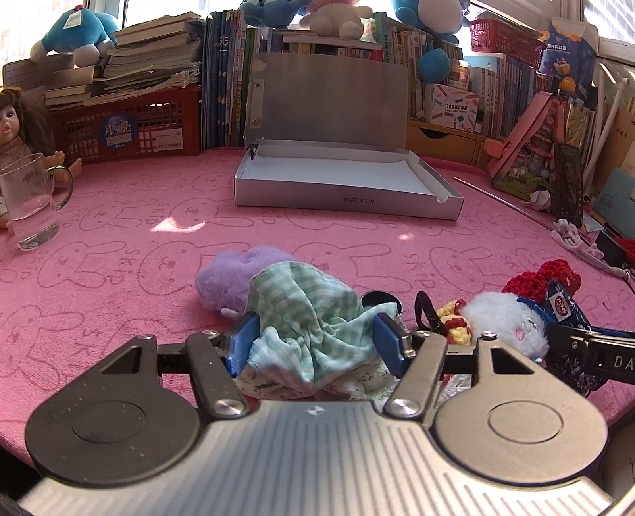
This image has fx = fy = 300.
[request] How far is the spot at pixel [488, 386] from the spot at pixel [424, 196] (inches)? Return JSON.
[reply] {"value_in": 12.8}
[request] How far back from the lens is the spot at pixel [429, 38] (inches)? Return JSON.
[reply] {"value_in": 20.6}
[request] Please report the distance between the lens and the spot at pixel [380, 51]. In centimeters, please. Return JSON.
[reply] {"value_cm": 49.2}
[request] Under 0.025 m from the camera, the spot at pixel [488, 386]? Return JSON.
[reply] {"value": false}
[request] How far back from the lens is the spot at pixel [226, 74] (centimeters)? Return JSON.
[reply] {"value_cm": 48.1}
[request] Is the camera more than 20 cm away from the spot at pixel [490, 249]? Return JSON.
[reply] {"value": true}
